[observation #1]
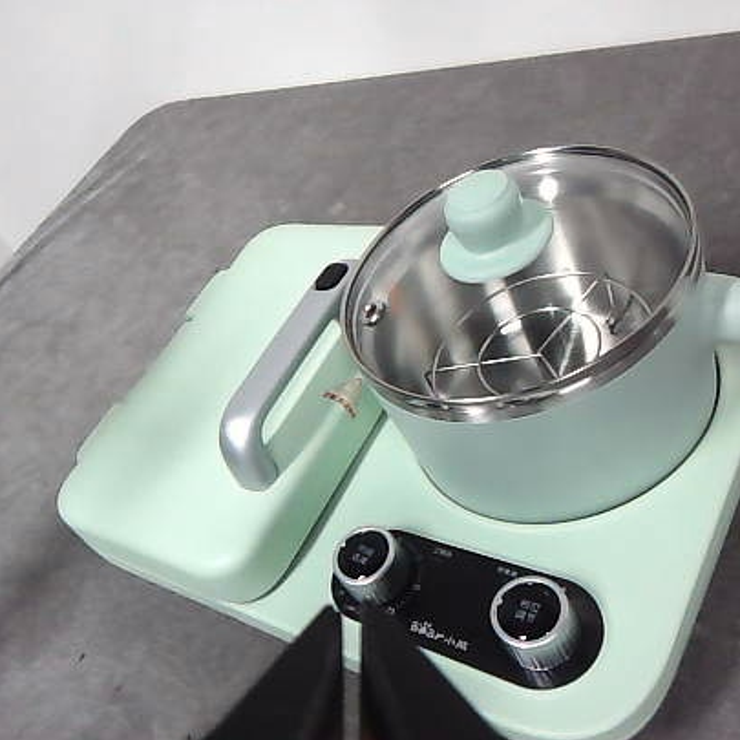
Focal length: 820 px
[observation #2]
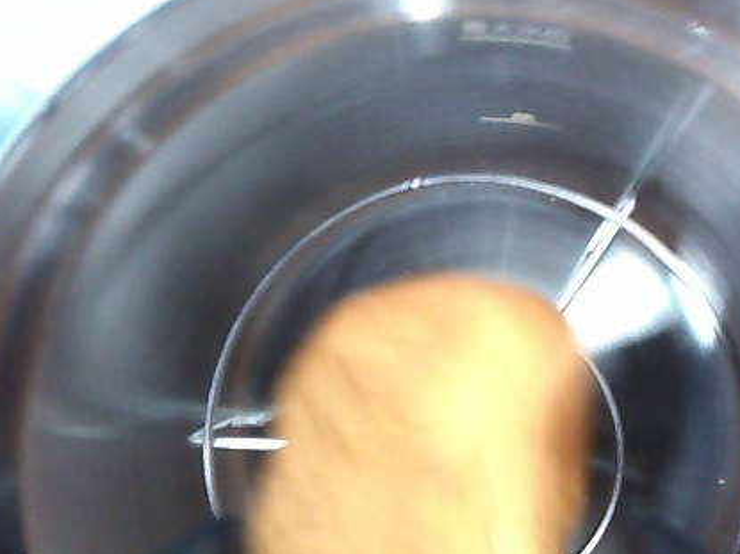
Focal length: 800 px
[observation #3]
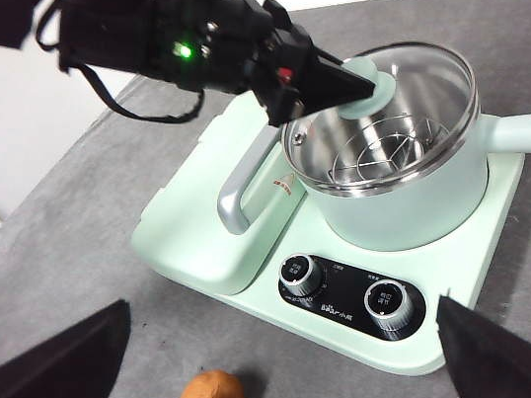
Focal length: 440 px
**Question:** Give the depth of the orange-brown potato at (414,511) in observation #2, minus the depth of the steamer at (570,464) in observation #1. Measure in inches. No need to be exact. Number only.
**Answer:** -9

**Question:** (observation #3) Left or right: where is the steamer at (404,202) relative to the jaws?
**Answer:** right

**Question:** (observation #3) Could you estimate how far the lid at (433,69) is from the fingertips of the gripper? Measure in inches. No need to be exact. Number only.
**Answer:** 12

